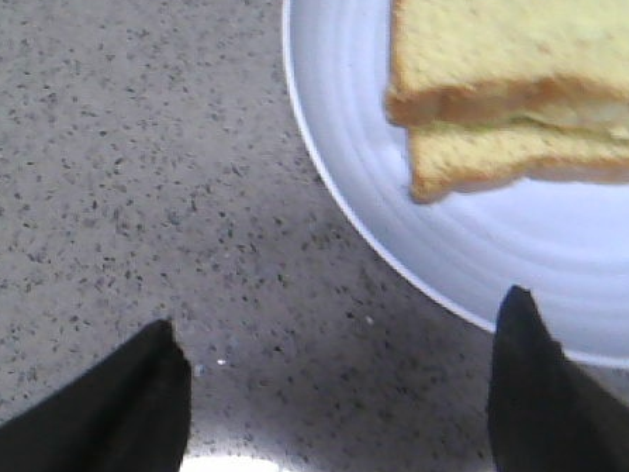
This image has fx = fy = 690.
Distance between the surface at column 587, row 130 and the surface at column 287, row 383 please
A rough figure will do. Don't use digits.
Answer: one hundred thirty-five millimetres
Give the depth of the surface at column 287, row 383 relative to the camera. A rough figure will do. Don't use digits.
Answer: two hundred forty-six millimetres
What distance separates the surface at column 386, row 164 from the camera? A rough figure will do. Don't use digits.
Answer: two hundred fifty-one millimetres
